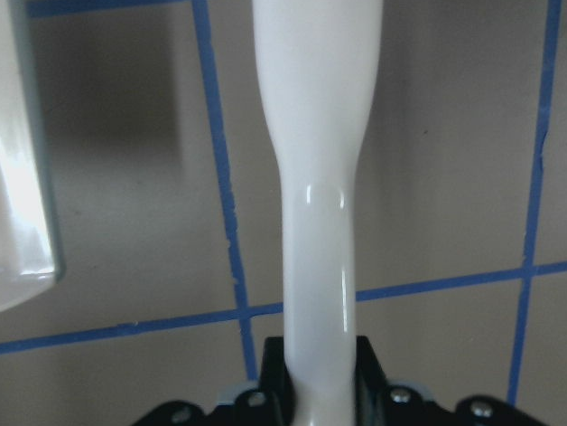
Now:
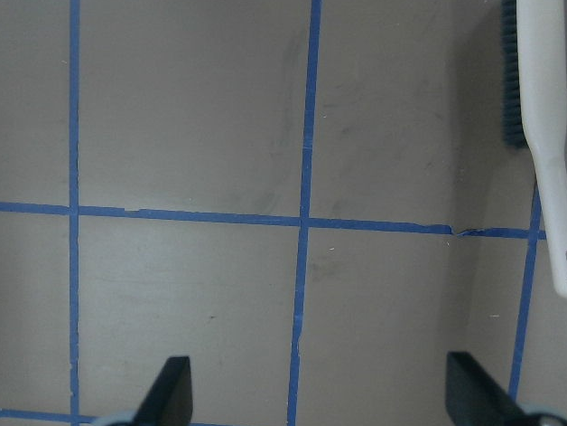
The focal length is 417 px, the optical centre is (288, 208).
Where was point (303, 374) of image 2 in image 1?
[545, 191]
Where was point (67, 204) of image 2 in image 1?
out of view
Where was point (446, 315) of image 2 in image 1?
out of view
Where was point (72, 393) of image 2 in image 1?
[235, 281]
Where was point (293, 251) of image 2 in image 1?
[538, 10]
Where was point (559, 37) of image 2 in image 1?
out of view
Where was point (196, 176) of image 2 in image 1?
out of view
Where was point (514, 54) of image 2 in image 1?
out of view
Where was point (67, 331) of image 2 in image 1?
[214, 195]
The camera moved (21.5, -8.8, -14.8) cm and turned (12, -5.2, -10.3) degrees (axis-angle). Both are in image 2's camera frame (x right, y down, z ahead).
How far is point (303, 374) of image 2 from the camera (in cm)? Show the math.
Same point in image 1: (545, 191)
Lens distortion: small
Without the rotation = (545, 191) rotated by (-12, 5.2, 10.3) degrees = (599, 335)
Shift in x = 599 - 303 = 296 px
Pixels from centre = 599 - 288 = 311 px
Depth = (focal length * move right - pixels from centre * move ahead) / shift = (417 * 21.5 - 311 * (-14.8)) / 296 = (8965.5 - (-4602.8)) / 296 = 13568.3 / 296 = 45.8 cm
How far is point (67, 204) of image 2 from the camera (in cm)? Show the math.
Same point in image 1: out of view, so can't triangulate
Depth by eye ≈ 44.3 cm
